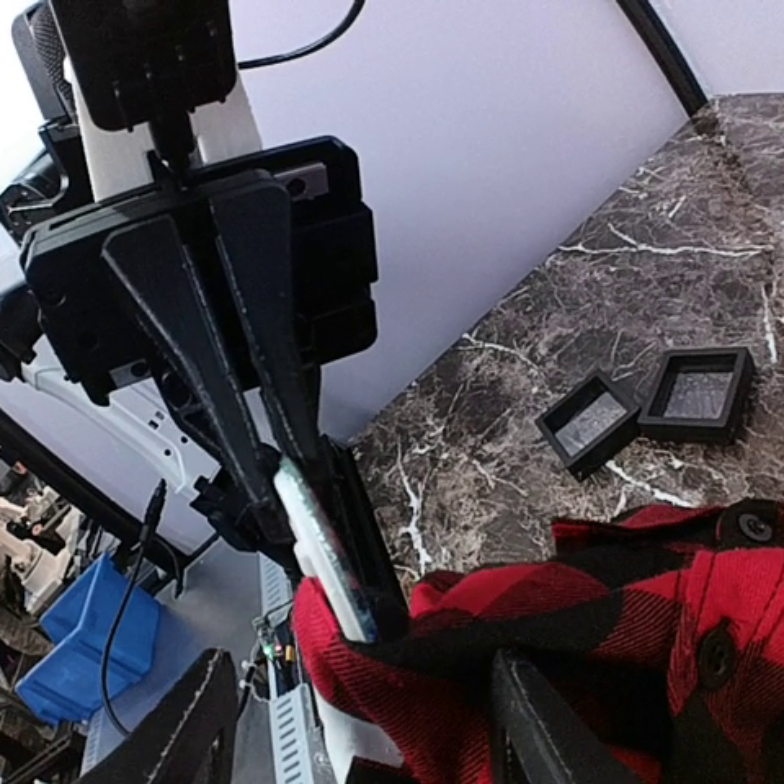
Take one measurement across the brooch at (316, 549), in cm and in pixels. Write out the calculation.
Actual size ≈ 3.3 cm
Opposite edges: (278, 469), (362, 642)
Size in the image = sqrt((362 - 278)^2 + (642 - 469)^2) = 192 px
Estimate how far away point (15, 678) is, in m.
2.746
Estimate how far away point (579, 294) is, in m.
0.540
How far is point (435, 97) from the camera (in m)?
0.596
